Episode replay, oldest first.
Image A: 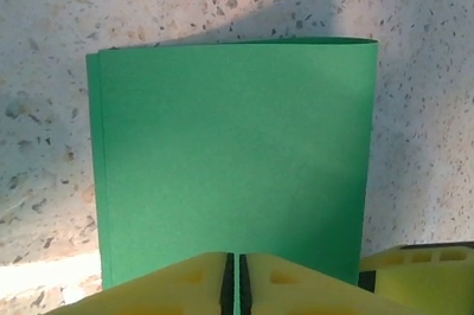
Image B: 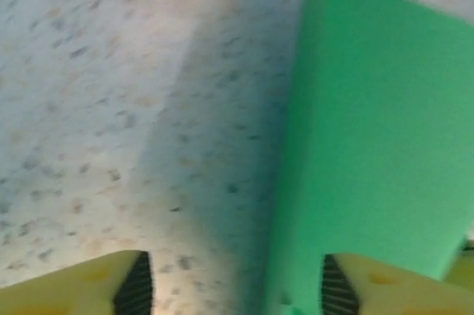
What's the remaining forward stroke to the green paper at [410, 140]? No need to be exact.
4 cm
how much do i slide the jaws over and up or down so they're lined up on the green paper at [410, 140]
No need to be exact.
Right by 5 cm, up by 1 cm
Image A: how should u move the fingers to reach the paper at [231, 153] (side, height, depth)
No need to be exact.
Left by 0 cm, up by 0 cm, forward by 4 cm
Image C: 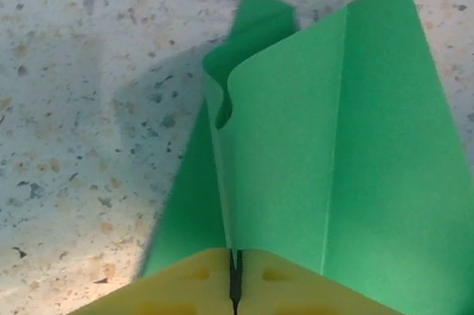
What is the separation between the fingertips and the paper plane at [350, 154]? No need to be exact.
6 cm
